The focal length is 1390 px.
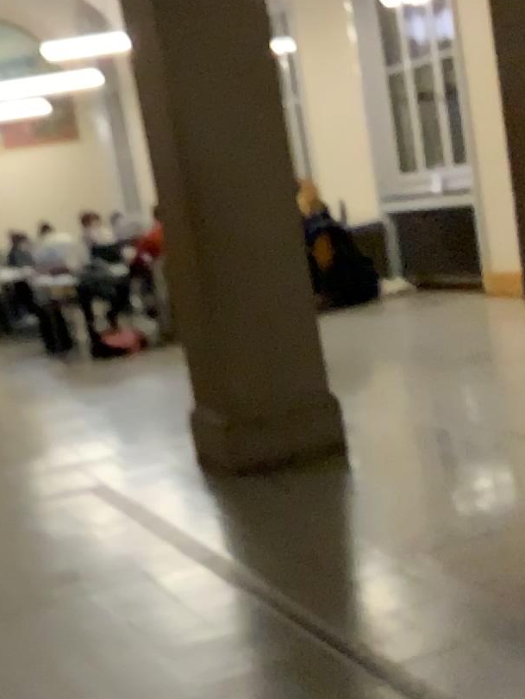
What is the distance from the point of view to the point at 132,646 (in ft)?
13.9

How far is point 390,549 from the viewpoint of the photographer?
15.6 ft

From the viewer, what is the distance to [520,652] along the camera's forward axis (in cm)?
366

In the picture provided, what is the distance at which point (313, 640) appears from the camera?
13.3 feet
